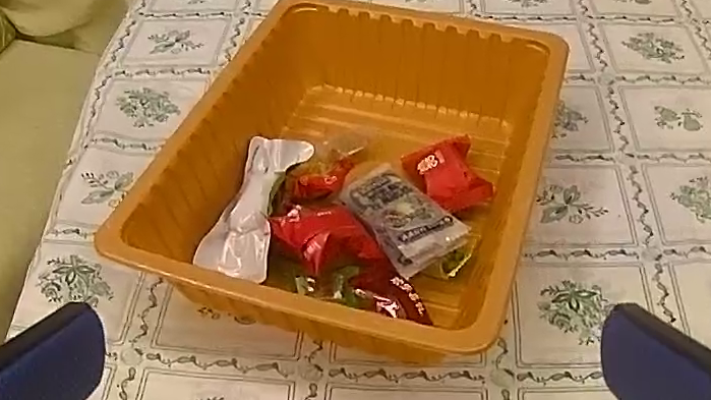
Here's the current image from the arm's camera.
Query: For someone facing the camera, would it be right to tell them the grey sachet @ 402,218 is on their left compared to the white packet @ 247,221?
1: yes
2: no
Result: 1
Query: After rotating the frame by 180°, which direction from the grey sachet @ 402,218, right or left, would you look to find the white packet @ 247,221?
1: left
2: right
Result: 2
